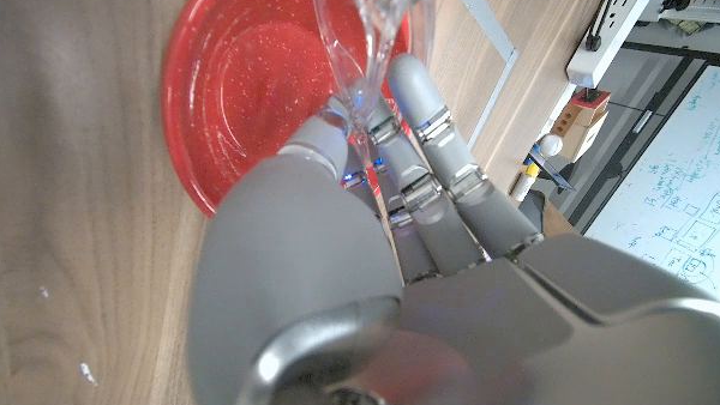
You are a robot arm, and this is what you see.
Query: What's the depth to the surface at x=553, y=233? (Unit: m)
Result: 1.59 meters
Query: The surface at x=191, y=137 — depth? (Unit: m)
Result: 0.16 meters
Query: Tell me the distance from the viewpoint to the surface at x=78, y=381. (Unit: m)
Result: 0.20 meters
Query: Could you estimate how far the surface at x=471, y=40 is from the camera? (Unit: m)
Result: 0.30 meters
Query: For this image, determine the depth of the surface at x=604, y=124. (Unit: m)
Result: 1.68 meters
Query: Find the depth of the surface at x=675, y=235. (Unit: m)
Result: 1.41 meters
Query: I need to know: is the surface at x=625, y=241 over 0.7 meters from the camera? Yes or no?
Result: Yes
